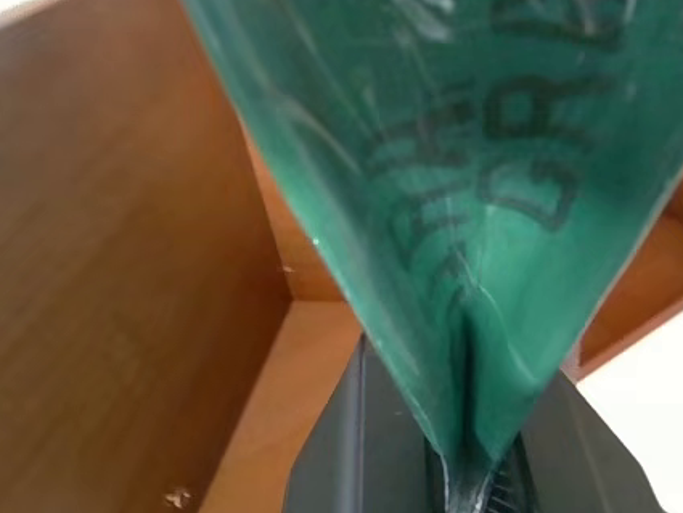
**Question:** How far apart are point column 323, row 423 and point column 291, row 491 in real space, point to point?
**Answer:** 0.3 in

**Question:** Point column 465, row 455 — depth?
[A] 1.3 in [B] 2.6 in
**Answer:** B

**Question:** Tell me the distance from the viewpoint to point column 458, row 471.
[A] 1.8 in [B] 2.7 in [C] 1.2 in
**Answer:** B

